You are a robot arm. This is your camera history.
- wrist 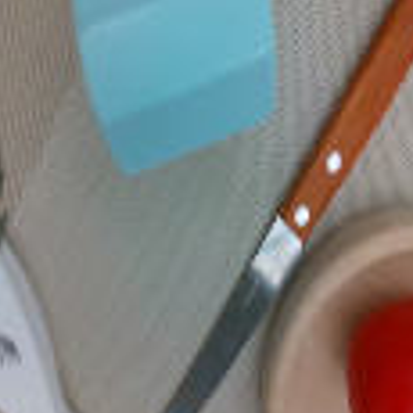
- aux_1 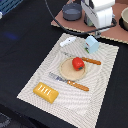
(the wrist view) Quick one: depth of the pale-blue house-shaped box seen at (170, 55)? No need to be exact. It's about 11 centimetres away.
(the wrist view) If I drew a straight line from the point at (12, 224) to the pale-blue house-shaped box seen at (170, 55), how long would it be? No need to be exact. Around 10 centimetres.
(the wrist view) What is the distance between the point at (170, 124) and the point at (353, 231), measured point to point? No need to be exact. Straight line: 10 centimetres.
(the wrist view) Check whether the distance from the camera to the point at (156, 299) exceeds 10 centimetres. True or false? True.
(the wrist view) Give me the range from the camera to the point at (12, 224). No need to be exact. Somewhere near 17 centimetres.
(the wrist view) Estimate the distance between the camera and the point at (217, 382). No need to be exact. Depth: 20 centimetres.
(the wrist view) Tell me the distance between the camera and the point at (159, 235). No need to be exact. Somewhere near 18 centimetres.
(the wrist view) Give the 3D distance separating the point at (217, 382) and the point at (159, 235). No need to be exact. 6 centimetres or so.
